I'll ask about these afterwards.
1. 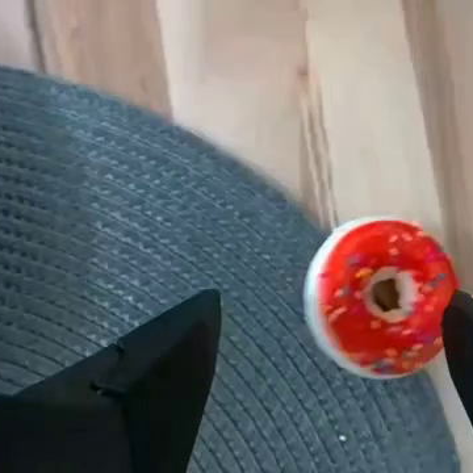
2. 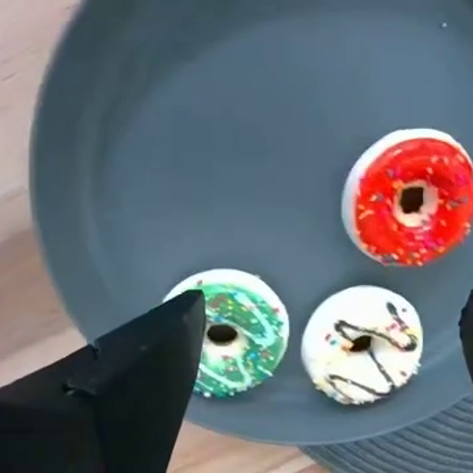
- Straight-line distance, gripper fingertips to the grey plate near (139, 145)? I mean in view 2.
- The grey plate near (139, 145) is located 8.5 cm from the end effector's fingertips.
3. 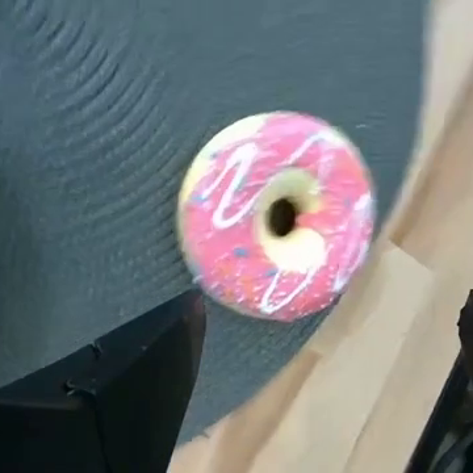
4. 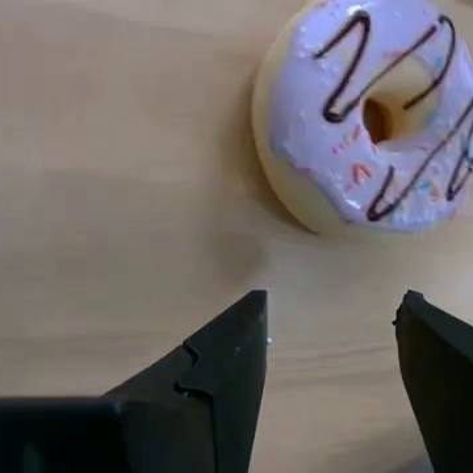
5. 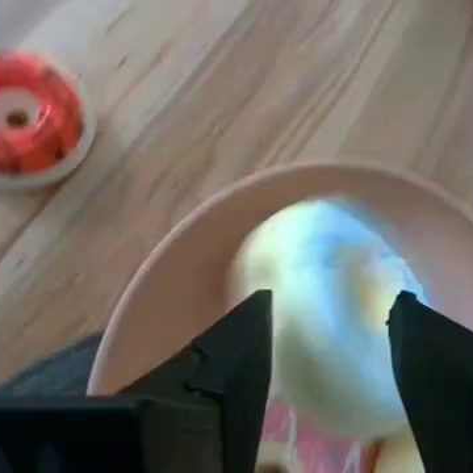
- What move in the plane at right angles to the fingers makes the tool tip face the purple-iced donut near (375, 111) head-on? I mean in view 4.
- The alignment correction needed for the purple-iced donut near (375, 111) in the end effector's frame is 1.6 cm right and 4.7 cm up.
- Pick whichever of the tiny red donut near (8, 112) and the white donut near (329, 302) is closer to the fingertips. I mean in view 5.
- In the comparison of the tiny red donut near (8, 112) and the white donut near (329, 302), the gripper's nearest is the white donut.
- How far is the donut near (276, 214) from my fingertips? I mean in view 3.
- Distance from the claw tips to the donut near (276, 214) is estimated at 5.6 cm.
